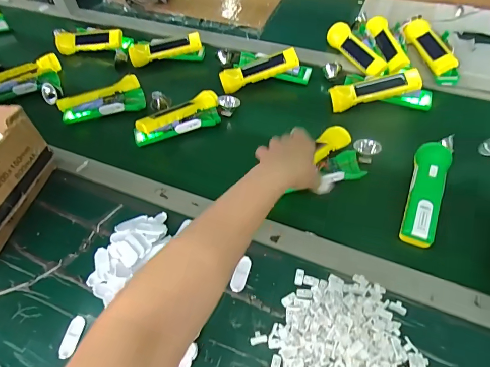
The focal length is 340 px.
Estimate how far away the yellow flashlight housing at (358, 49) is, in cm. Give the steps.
Edges: (330, 27), (379, 74)
True size ≈ 14.6 cm
Size in the image = √((379 - 330)² + (74 - 27)²) = 68 px
Distance from the camera = focal length · true size / size in the image = 340 · 14.6 / 68 = 73.0 cm
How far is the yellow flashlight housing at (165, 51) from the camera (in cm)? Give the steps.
Edges: (129, 57), (200, 39)
True size ≈ 17.6 cm
Size in the image = √((200 - 129)² + (57 - 39)²) = 73 px
Distance from the camera = focal length · true size / size in the image = 340 · 17.6 / 73 = 82.0 cm
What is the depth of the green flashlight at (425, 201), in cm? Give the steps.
Edges: (437, 141), (413, 245)
True size ≈ 15.9 cm
Size in the image = √((437 - 413)² + (245 - 141)²) = 107 px
Distance from the camera = focal length · true size / size in the image = 340 · 15.9 / 107 = 50.5 cm
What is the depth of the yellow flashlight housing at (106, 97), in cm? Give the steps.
Edges: (62, 118), (142, 88)
True size ≈ 18.5 cm
Size in the image = √((142 - 62)² + (118 - 88)²) = 85 px
Distance from the camera = focal length · true size / size in the image = 340 · 18.5 / 85 = 74.0 cm
